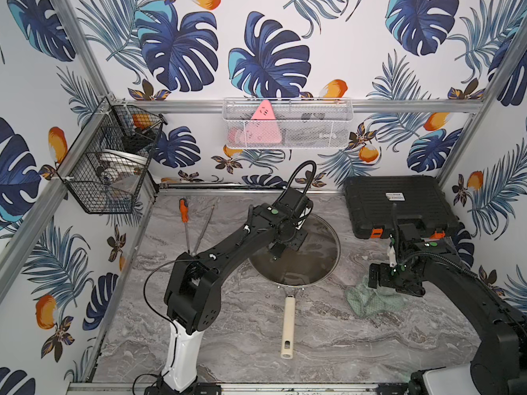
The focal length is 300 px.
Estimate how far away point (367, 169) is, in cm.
118.6
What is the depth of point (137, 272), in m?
1.01
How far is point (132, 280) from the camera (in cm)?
98.7
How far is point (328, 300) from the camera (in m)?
0.94
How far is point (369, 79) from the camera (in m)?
0.90
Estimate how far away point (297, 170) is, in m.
0.73
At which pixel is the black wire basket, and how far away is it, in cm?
(112, 152), 80.1 cm
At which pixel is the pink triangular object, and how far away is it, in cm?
(263, 128), 88.1 cm
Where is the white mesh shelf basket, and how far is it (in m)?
(313, 121), 1.038 m
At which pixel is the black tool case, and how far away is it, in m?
(405, 206), 1.114 m
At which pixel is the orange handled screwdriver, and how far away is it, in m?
(183, 207), 1.160 m
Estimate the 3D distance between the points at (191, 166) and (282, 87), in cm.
50.1
